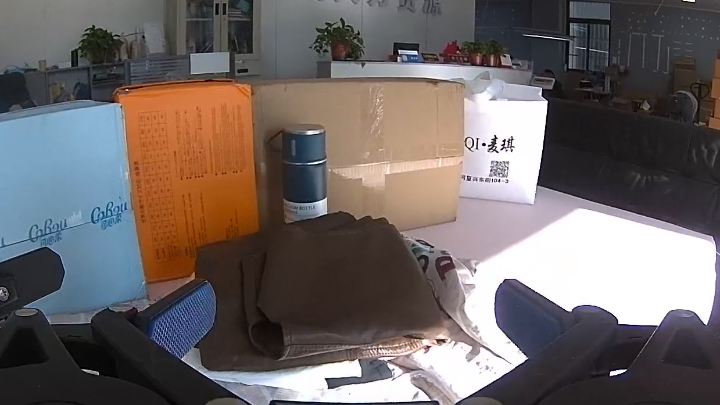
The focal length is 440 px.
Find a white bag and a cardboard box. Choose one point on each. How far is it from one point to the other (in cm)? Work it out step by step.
White bag: at (506, 115), depth ~ 88.3 cm
Cardboard box: at (393, 131), depth ~ 75.9 cm
Difference across the image ~ 26.2 cm
Depth difference = 88.3 - 75.9 = 12.4 cm
Straight-line distance = sqrt(difference across the image**2 + depth difference**2) = sqrt(26.2**2 + 12.4**2) = 29.0 cm
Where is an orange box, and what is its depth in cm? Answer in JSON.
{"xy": [190, 134], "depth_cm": 58.9}
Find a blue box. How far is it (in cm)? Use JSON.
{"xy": [3, 186], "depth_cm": 37.4}
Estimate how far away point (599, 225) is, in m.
0.844
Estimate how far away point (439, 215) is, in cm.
84.9
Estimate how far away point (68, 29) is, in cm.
312.1
